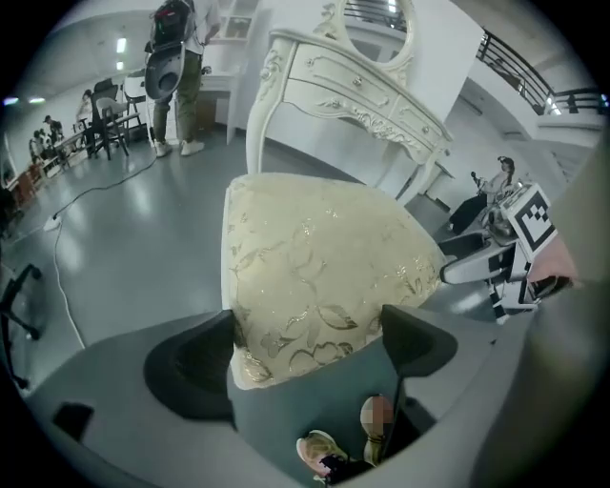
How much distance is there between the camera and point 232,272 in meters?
0.10

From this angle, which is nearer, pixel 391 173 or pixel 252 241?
pixel 252 241

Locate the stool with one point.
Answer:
(315, 257)

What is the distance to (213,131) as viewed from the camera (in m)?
1.57

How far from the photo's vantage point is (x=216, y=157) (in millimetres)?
1098

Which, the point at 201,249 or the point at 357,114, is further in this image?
the point at 201,249

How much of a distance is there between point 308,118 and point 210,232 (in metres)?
1.44

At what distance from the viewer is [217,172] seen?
3.101 feet

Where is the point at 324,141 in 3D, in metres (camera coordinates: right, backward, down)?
(0.195, -1.281, -1.007)

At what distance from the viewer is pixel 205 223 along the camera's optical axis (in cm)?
62.8

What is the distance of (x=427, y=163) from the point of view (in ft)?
2.04

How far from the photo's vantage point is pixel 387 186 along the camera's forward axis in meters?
1.23

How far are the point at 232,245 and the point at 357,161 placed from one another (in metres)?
1.48

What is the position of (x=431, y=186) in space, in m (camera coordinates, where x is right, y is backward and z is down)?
(2.880, -2.556, -1.253)

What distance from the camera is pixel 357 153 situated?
120.1 cm

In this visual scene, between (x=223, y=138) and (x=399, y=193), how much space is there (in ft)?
6.98

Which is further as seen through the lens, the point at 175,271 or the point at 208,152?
the point at 208,152

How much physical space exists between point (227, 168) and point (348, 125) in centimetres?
114.1
